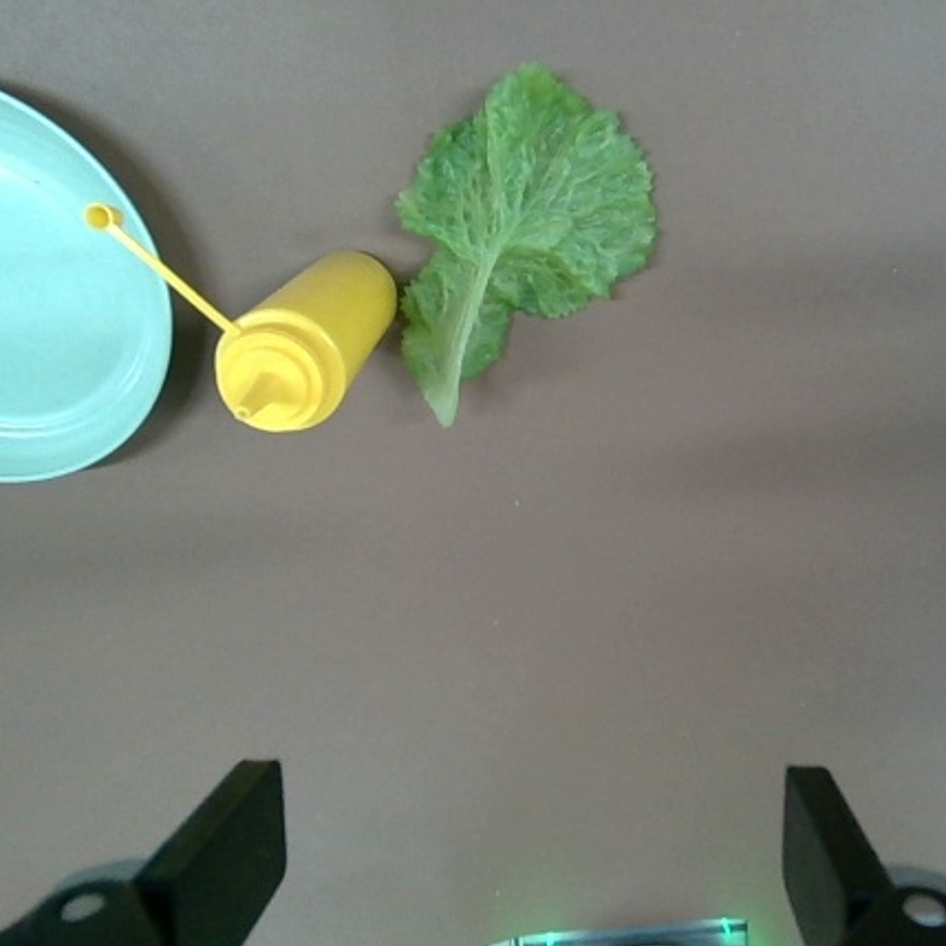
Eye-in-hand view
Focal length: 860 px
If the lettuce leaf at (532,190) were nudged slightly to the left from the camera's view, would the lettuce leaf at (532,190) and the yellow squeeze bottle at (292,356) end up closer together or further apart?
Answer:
closer together
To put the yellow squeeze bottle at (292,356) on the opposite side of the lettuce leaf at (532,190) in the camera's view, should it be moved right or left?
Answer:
right
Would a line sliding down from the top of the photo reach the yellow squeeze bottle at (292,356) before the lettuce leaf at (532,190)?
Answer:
no
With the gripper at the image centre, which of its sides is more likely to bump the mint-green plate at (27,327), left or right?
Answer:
left
